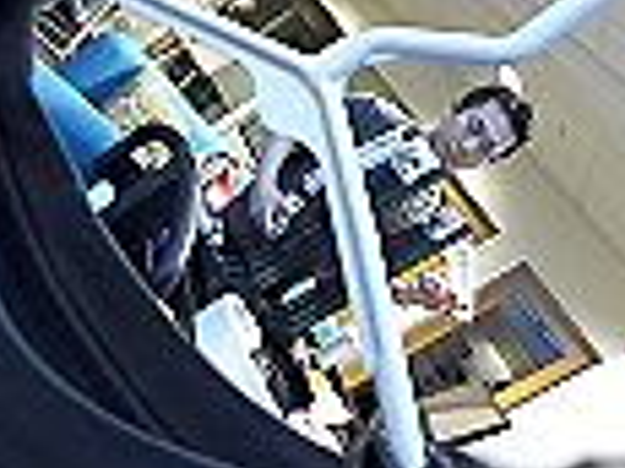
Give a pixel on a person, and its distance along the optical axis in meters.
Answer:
[399,182], 1.120 meters

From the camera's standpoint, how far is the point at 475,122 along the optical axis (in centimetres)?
121.8

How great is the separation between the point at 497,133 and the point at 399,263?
0.401 m

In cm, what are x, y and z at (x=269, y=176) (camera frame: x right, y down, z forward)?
(-10.9, -14.2, 122.2)

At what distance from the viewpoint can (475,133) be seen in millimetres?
1216

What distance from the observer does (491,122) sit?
1.215 m

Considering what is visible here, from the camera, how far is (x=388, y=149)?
111.2 cm

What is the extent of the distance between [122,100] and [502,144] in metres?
1.373

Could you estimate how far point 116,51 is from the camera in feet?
5.962

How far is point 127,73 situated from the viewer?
1845 mm

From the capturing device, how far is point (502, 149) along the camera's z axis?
1.225 metres

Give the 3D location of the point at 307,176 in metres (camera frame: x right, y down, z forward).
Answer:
(-0.014, -0.139, 1.200)

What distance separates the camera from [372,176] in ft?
3.705

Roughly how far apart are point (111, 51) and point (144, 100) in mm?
203

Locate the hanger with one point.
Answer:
[350,182]
